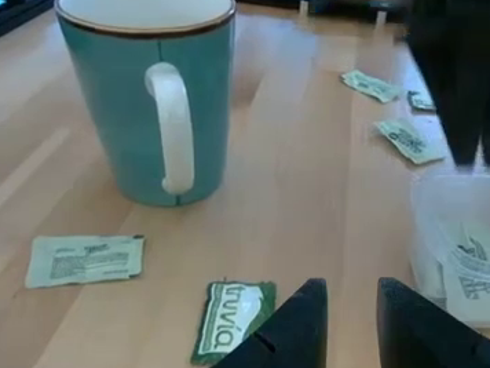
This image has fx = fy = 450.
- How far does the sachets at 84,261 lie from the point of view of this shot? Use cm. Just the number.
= 25
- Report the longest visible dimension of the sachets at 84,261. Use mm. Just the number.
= 63
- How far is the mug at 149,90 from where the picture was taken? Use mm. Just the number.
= 225
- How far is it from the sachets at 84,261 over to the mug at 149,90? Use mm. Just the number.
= 105
